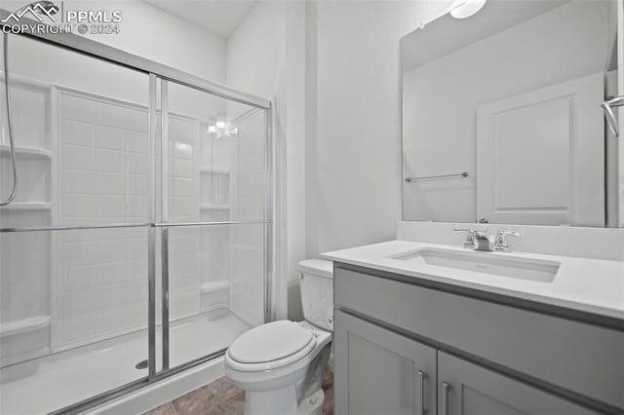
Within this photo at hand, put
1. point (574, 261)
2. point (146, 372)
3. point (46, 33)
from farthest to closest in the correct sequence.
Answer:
point (146, 372), point (46, 33), point (574, 261)

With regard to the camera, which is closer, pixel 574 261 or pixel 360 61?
pixel 574 261

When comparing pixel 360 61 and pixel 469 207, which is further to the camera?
pixel 360 61

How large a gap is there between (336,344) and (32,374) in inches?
70.2

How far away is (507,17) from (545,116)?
0.48m

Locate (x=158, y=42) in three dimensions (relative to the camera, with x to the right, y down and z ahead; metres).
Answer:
(-1.32, -1.42, 2.27)

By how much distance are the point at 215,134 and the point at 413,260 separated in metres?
1.64

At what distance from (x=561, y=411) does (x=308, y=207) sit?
1625 mm

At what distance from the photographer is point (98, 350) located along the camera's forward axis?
1.74 meters

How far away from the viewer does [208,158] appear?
197cm

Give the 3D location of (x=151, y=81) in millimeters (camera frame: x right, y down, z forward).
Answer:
(-910, -717, 1503)

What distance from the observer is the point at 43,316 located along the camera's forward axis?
63.2 inches

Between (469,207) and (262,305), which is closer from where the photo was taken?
(469,207)

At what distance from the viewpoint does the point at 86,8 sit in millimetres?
1882

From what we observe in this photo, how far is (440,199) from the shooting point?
134 cm

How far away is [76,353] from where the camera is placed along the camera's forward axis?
1.67 m

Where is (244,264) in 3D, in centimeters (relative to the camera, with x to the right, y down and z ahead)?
(-54, 46, 212)

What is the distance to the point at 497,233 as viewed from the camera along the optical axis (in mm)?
1108

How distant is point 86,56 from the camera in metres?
1.29

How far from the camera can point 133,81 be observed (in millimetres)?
1560

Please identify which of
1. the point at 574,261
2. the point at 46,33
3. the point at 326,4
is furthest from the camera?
the point at 326,4

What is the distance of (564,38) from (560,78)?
15 cm

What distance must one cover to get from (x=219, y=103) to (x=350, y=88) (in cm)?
92
